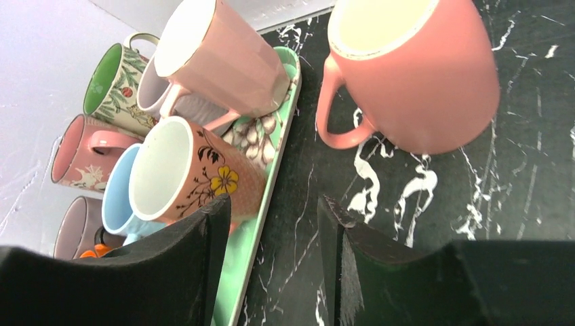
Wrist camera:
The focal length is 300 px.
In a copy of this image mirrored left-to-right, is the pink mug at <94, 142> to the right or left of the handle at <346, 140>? Right
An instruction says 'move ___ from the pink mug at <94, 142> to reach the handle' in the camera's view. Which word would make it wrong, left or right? Left
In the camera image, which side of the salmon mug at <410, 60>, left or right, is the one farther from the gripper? Right
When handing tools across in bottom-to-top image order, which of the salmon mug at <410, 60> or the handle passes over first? The handle
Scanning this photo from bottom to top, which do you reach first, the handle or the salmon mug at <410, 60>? The handle
